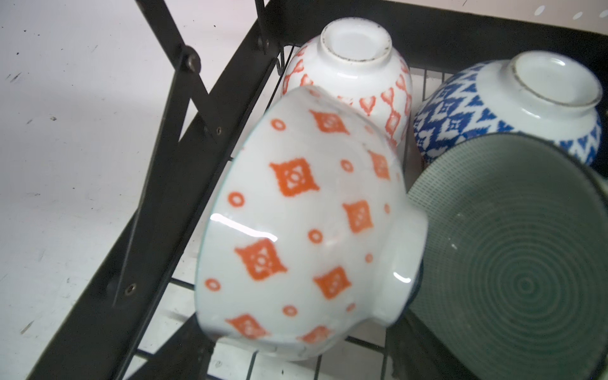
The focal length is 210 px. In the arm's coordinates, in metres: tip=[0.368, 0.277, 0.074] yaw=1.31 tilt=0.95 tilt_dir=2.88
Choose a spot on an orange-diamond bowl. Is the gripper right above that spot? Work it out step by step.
Orange-diamond bowl: pixel (296, 230)
Going straight down, the gripper lands at: (303, 309)
Offset right in the picture: about -0.002 m
Offset up in the picture: about 0.019 m
Picture right, in the arm's axes = (cos(yaw), sin(yaw)) = (cos(1.31), sin(1.31)) = (0.258, 0.966)
Picture up, in the arm's axes = (-sin(yaw), cos(yaw)) = (-0.966, 0.258)
Move = offset right * picture right + offset up * picture up = -0.002 * (0.258, 0.966) + 0.019 * (-0.966, 0.258) = (-0.019, 0.003) m
Goal = tip + move = (0.368, 0.277) + (-0.019, 0.003) = (0.349, 0.280) m
Distance to move = sqrt((-0.019)^2 + 0.003^2) = 0.019 m
Lined up (within 0.02 m)? 0.019 < 0.02, so yes
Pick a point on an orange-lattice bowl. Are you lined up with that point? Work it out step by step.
Orange-lattice bowl: pixel (355, 65)
Going straight down, the gripper lands at: (303, 309)
Offset right in the picture: about 0.033 m
Offset up in the picture: about 0.130 m
Picture right, in the arm's axes = (cos(yaw), sin(yaw)) = (cos(1.31), sin(1.31)) = (0.258, 0.966)
Picture up, in the arm's axes = (-sin(yaw), cos(yaw)) = (-0.966, 0.258)
Move = offset right * picture right + offset up * picture up = 0.033 * (0.258, 0.966) + 0.130 * (-0.966, 0.258) = (-0.117, 0.065) m
Goal = tip + move = (0.368, 0.277) + (-0.117, 0.065) = (0.251, 0.342) m
Distance to move = sqrt((-0.117)^2 + 0.065^2) = 0.134 m
Lined up (within 0.02 m)? 0.134 >= 0.02, so no
